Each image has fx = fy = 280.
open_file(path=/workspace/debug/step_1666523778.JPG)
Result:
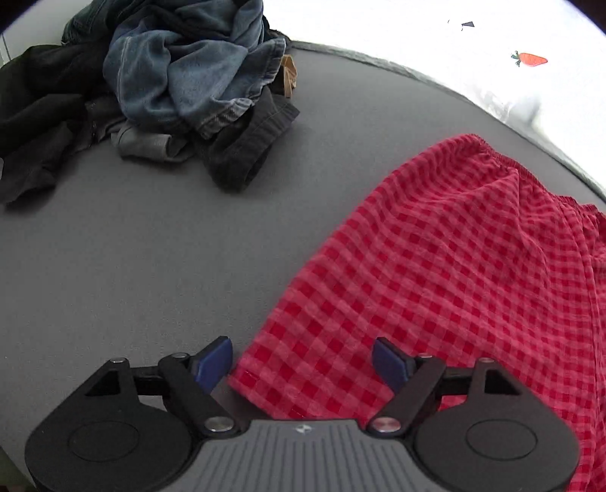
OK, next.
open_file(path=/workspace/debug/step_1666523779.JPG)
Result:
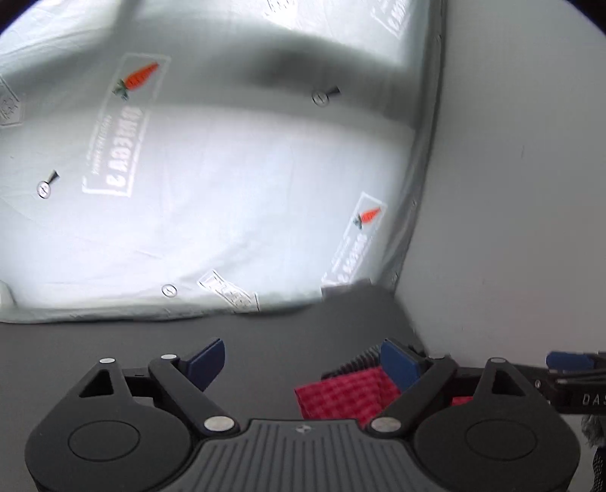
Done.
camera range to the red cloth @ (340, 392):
31.9 centimetres
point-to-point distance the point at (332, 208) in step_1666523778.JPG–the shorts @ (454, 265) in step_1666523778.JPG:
10.4 centimetres
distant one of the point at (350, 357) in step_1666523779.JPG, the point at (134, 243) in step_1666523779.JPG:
The point at (350, 357) in step_1666523779.JPG
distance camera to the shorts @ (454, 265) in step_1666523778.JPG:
17.8 centimetres
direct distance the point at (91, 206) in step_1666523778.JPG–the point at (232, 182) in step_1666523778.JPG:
14.6 centimetres
